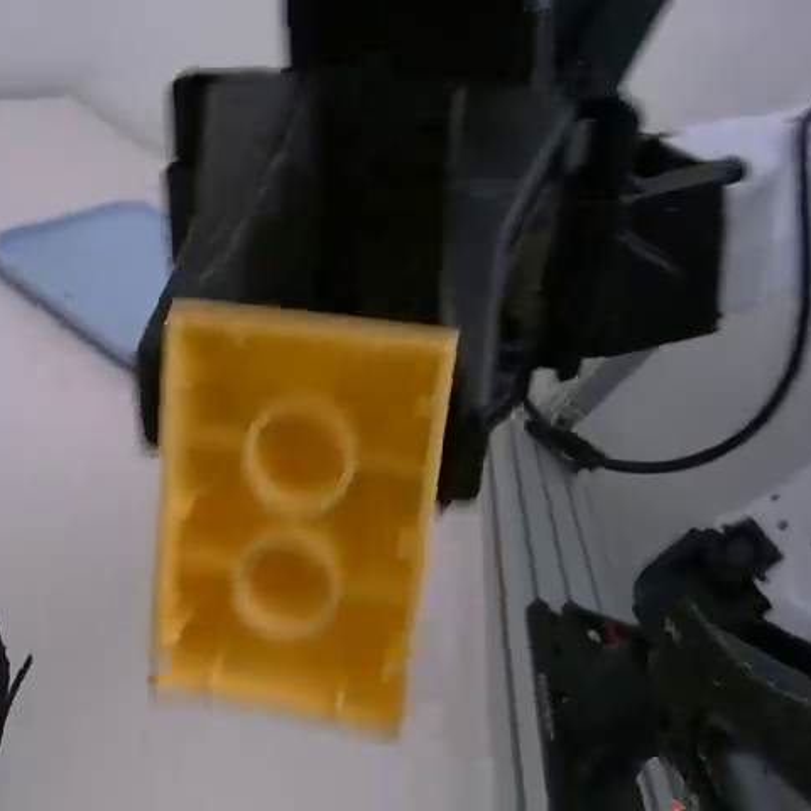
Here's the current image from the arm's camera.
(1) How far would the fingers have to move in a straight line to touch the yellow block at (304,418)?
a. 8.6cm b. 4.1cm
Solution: b. 4.1cm
